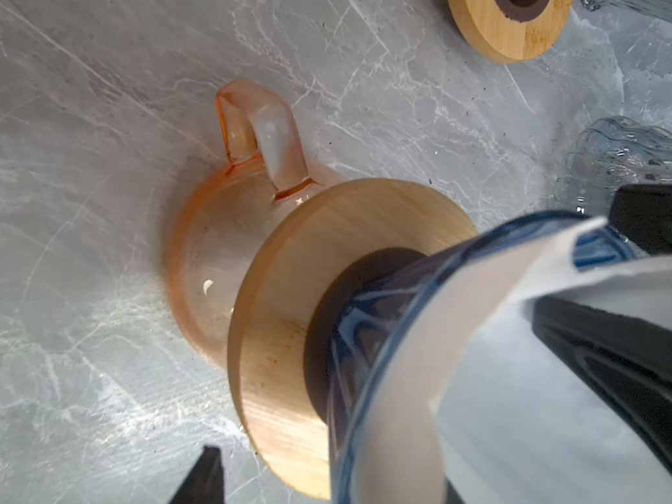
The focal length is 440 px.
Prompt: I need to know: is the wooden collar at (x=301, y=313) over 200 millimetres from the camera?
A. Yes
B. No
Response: B

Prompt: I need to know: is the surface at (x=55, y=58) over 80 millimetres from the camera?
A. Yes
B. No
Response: A

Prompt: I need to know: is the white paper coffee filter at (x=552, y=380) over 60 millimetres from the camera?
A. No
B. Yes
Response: B

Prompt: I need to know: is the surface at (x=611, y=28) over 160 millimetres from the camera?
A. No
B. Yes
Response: B

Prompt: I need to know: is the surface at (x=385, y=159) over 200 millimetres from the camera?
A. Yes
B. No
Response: A

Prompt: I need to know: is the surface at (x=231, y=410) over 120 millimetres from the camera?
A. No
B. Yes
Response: B

